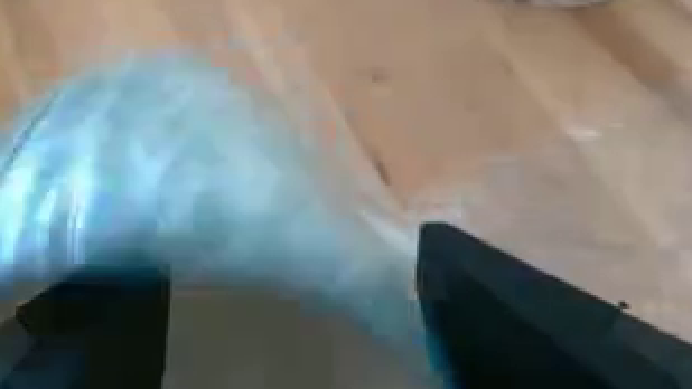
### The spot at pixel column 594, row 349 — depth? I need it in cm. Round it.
7 cm.

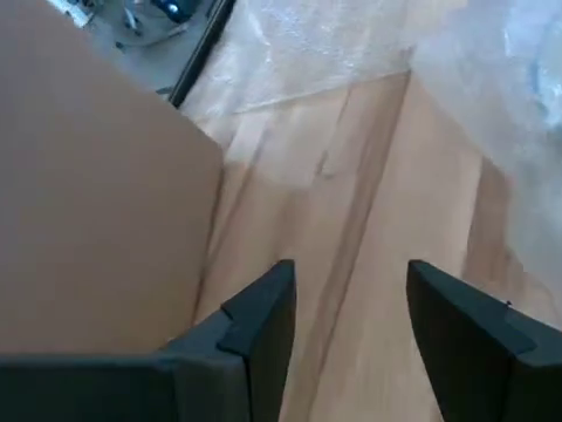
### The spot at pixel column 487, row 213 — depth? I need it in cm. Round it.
21 cm.

